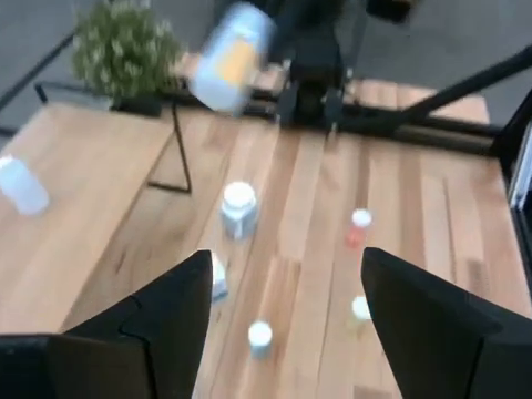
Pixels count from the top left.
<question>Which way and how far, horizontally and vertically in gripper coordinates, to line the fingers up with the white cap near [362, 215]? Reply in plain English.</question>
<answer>The sideways and vertical offset from the gripper's axis to the white cap near [362, 215] is 14.2 cm right and 13.3 cm down.</answer>
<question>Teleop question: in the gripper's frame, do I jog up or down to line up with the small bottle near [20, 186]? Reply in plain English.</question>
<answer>In the tool frame, the vertical direction toward the small bottle near [20, 186] is down.</answer>
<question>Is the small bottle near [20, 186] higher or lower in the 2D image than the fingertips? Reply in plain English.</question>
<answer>The small bottle near [20, 186] is higher in the 2D image.</answer>
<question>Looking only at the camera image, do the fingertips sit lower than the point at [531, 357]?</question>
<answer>No.</answer>
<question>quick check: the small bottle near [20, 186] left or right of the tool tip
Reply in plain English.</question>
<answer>Relative to my fingers, the small bottle near [20, 186] is on my left.</answer>
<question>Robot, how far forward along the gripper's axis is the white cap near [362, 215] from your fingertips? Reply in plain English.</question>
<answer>The gripper's remaining advance to be level with the white cap near [362, 215] is 37.4 cm.</answer>
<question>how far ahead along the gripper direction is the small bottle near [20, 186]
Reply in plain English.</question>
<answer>For the fingertips to be even with the small bottle near [20, 186], the arm must advance 24.9 cm.</answer>
